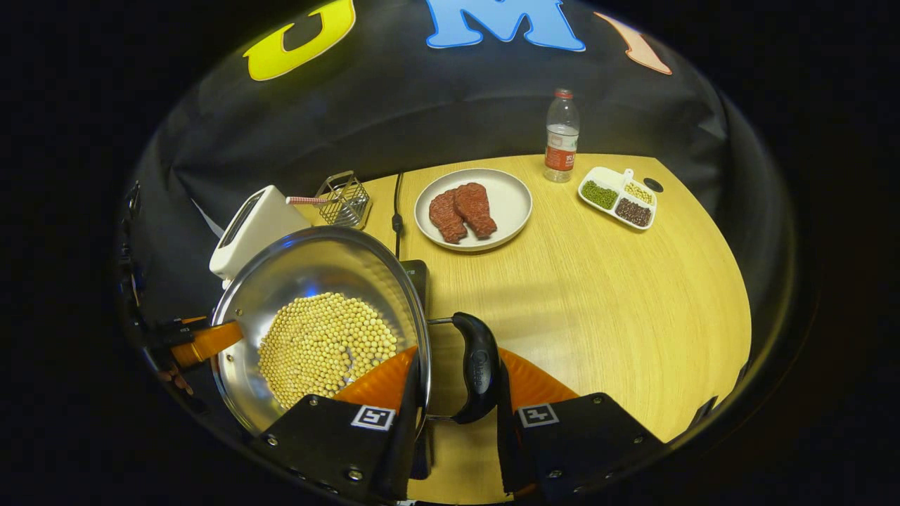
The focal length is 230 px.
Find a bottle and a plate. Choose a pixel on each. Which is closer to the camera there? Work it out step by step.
Bottle: at (564, 124), depth ≈ 29.4 cm
Plate: at (508, 190), depth ≈ 41.1 cm
Comparison: 29.4 < 41.1
Answer: bottle
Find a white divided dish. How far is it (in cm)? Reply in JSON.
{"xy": [610, 180], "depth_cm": 36.5}
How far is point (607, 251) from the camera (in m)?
0.300
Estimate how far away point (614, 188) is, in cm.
34.8
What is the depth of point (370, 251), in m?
0.175
